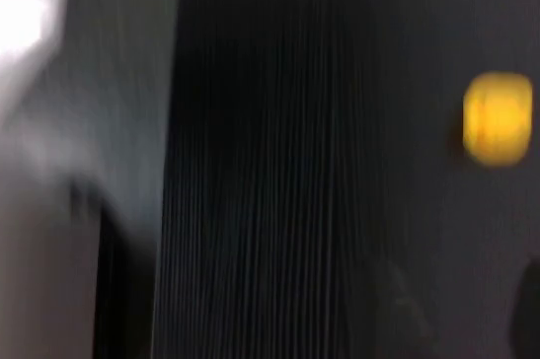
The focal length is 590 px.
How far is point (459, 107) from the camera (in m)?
0.476
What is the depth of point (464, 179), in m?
0.459
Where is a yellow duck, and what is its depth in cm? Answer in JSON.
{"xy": [498, 118], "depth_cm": 46.5}
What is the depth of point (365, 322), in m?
0.427
